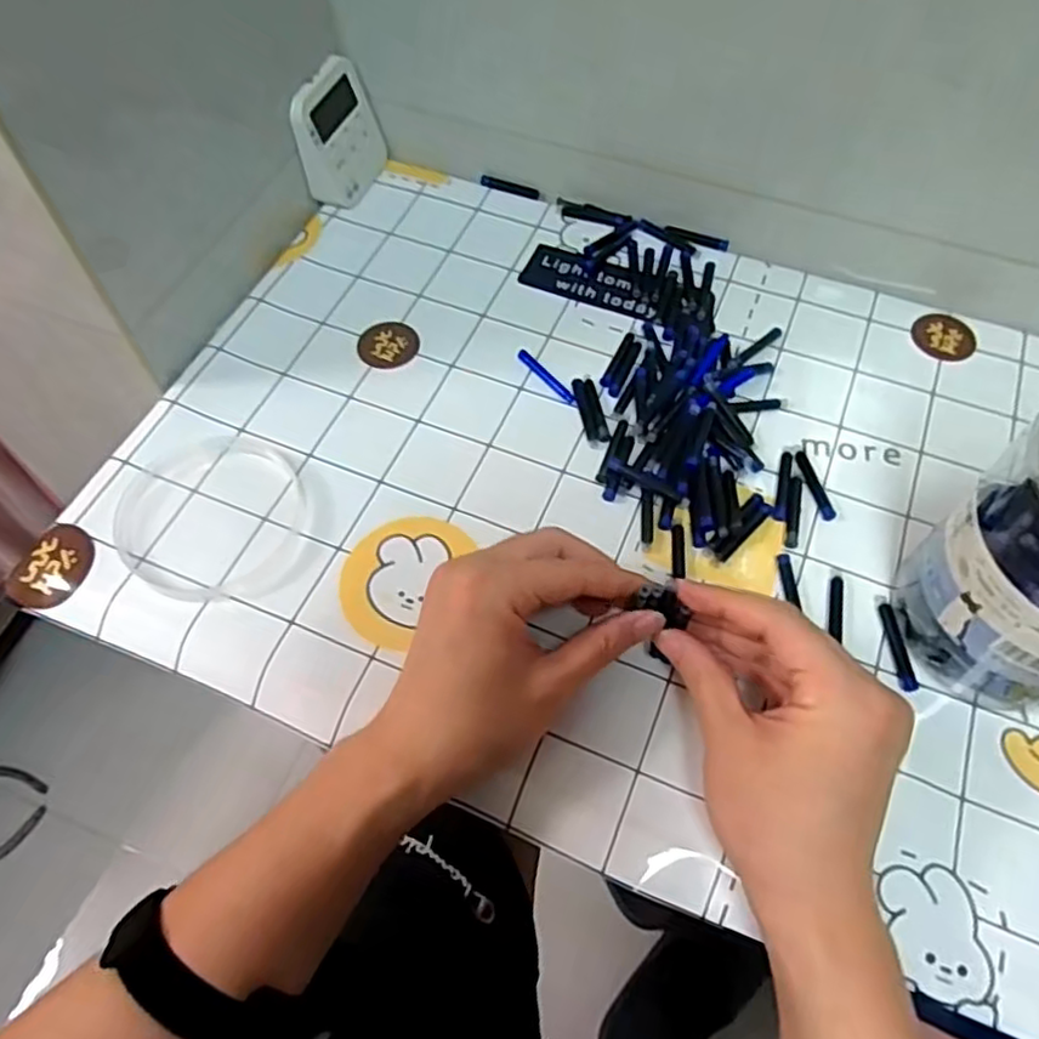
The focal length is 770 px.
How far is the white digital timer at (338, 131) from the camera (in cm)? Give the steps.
Edge pixels: (319, 68), (359, 202)
Real size ≈ 10.2 cm
Size in the image = √((359 − 319)² + (202 − 68)²) = 140 px
Distance = focal length × real size ÷ size in the image = 770 × 10.2 ÷ 140 = 56.1 cm
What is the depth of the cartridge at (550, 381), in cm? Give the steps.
Edge pixels: (518, 351), (576, 404)
Real size ≈ 5.0 cm
Size in the image = √((576 − 518)² + (404 − 351)²) = 79 px
Distance = focal length × real size ÷ size in the image = 770 × 5.0 ÷ 79 = 48.7 cm
